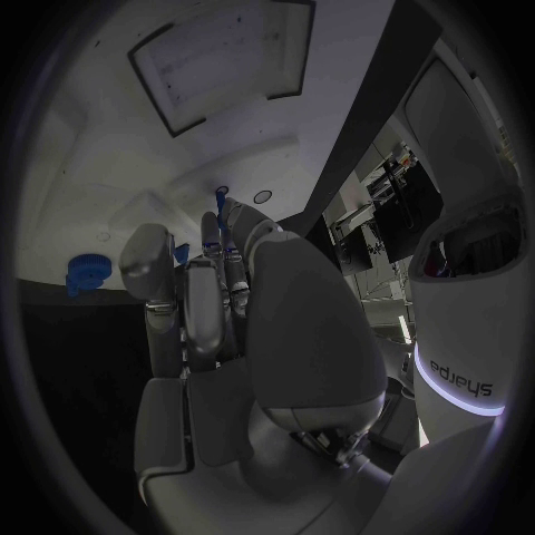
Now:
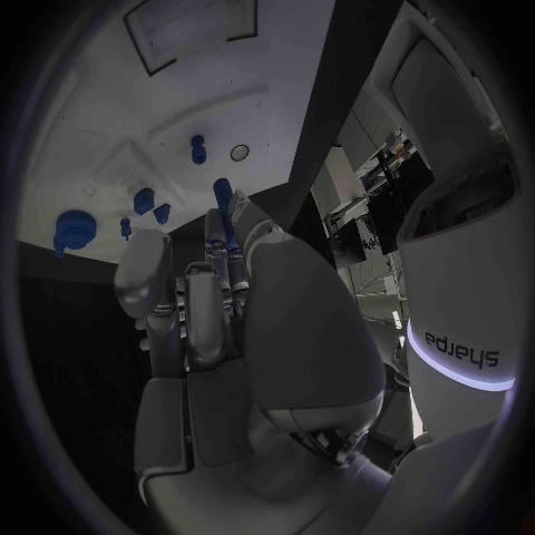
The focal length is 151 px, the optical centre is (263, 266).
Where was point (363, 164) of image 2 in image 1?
[370, 174]
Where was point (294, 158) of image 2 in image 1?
[312, 192]
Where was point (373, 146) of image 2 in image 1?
[380, 157]
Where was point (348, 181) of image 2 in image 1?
[354, 190]
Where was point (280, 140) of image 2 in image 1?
[301, 180]
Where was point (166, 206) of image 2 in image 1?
[186, 246]
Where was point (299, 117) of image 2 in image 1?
[322, 159]
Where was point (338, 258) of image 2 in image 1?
[344, 265]
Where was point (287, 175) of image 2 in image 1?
[303, 206]
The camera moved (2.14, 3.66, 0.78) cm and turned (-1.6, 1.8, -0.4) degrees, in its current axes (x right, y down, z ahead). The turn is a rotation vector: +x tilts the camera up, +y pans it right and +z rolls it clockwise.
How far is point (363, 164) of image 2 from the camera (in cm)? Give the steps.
Match in image 1: (370, 174)
Lens distortion: too large to triangulate
Estimated depth ≈ 79.7 cm
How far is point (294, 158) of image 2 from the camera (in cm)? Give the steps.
Match in image 1: (312, 192)
Lens distortion: too large to triangulate
Estimated depth ≈ 21.3 cm
